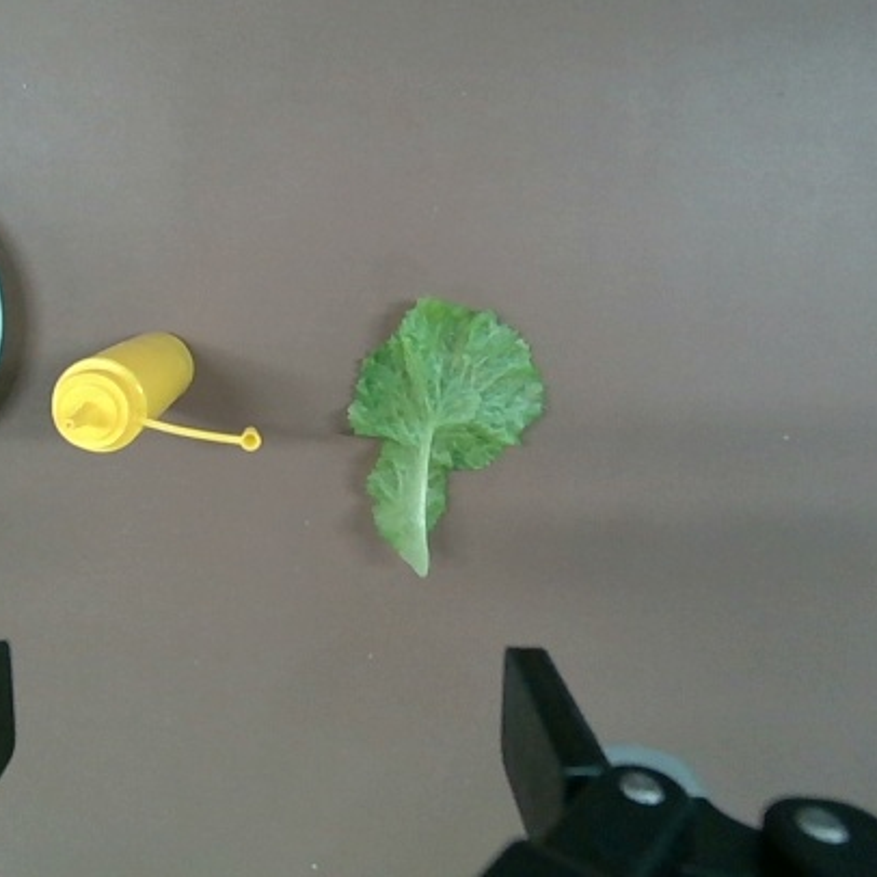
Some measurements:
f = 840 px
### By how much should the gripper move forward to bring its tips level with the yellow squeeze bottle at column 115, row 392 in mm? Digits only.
245

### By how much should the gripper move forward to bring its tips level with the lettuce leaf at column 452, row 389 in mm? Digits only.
370

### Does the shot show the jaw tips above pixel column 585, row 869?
yes

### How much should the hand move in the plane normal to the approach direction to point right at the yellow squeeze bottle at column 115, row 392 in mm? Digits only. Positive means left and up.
(+86, +17)

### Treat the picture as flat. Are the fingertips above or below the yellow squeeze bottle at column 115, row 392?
below

